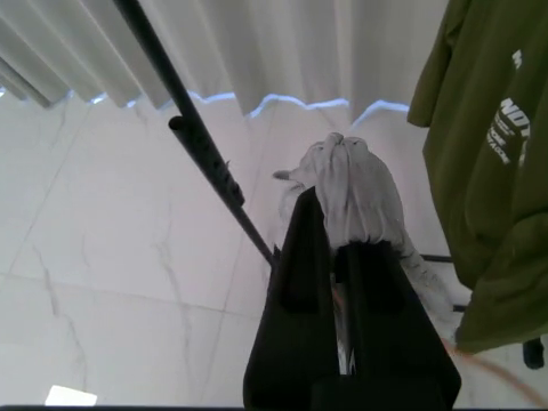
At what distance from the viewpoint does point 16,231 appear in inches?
57.01

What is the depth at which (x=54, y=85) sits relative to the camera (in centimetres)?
162.8

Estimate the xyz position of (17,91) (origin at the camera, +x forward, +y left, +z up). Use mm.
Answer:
(1692, 1133, 505)

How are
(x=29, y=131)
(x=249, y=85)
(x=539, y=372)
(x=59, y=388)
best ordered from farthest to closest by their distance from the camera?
(x=29, y=131)
(x=249, y=85)
(x=59, y=388)
(x=539, y=372)

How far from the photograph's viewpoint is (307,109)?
146.4 cm

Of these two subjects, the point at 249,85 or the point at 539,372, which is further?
the point at 249,85

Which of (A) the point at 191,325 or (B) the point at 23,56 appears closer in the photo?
(A) the point at 191,325

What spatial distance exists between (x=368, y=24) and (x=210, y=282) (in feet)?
3.07

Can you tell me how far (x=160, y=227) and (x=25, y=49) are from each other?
0.87 meters

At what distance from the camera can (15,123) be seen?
5.623 feet

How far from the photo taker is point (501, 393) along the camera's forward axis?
93.5cm

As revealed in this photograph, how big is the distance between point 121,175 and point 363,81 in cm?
98.6

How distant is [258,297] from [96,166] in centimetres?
87.8

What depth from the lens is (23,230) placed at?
144.6 cm

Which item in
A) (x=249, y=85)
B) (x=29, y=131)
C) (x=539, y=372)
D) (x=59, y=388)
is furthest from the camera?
(x=29, y=131)

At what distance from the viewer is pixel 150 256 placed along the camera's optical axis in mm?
1306

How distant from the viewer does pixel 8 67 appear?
1.53 m

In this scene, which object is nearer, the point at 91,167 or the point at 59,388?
the point at 59,388

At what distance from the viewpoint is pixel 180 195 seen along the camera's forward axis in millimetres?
1393

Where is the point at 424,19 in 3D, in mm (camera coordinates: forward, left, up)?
(1008, -423, 522)

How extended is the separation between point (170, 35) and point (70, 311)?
0.99m

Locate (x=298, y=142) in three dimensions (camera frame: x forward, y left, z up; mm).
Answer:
(1401, -97, 240)

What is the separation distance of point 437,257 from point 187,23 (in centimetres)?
109.0
